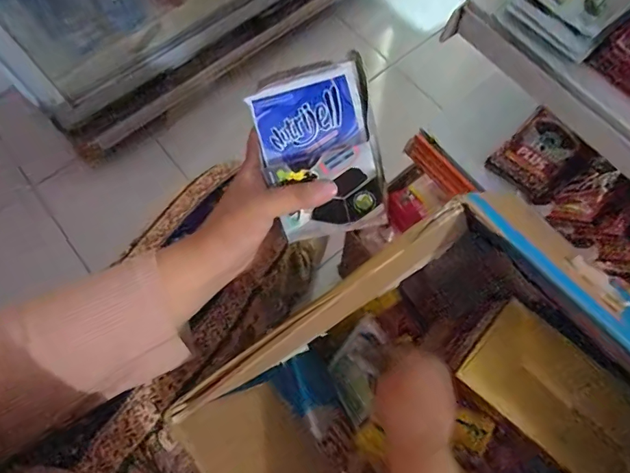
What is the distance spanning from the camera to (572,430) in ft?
1.376

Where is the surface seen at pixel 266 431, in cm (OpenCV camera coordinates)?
(-4.5, 17.8, 39.5)

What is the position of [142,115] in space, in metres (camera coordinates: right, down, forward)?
(-0.388, -0.273, 0.976)

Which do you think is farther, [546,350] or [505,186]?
[505,186]

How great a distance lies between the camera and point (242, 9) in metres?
0.957

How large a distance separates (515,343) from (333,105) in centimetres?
30.6

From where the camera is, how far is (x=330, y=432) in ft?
1.571

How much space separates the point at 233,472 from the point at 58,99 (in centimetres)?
83.8

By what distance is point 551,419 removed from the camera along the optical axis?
1.403 feet

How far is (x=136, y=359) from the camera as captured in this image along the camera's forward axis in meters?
0.334

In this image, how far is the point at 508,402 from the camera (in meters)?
0.442

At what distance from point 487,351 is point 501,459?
181mm

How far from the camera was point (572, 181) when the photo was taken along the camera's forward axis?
48.8 cm

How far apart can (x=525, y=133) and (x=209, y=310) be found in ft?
1.372

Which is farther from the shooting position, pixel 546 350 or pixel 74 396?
pixel 546 350

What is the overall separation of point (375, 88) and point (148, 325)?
1.032 metres

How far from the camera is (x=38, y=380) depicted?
302 millimetres

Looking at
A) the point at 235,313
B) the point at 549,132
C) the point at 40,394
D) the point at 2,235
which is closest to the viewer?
the point at 40,394

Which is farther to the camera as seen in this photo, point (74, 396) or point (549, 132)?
point (549, 132)

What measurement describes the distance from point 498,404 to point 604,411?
0.092m

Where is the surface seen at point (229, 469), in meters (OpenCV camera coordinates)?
(-0.069, 0.188, 0.350)

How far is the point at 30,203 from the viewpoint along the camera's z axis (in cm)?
103.0

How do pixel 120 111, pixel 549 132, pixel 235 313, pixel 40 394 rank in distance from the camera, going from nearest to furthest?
pixel 40 394
pixel 235 313
pixel 549 132
pixel 120 111
